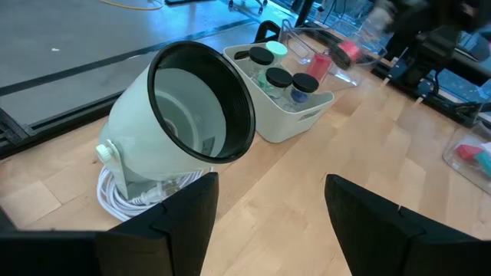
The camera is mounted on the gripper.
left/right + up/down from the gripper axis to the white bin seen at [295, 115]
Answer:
right 6.3 cm, then down 3.9 cm
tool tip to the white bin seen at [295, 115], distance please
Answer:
28.8 cm
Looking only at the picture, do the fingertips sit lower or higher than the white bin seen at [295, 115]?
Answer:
lower
